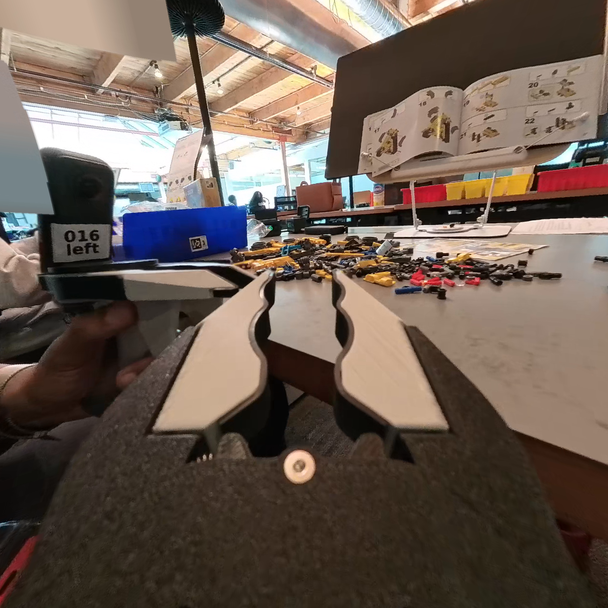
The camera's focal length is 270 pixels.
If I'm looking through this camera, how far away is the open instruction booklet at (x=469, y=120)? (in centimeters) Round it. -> about 46 centimeters
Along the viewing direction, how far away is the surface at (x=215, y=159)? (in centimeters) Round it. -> about 172 centimeters
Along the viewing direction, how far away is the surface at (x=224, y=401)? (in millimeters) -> about 69 millimeters
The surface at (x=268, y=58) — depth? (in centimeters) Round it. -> about 396 centimeters
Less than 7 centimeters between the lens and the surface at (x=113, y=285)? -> no
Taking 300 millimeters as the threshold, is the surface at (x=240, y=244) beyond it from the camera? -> yes
